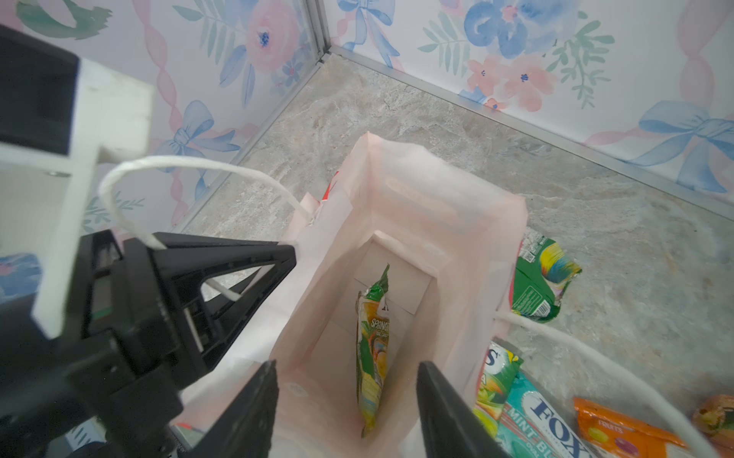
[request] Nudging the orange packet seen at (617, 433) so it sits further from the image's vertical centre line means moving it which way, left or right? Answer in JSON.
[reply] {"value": "right"}
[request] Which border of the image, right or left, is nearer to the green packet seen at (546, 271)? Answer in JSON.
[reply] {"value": "right"}
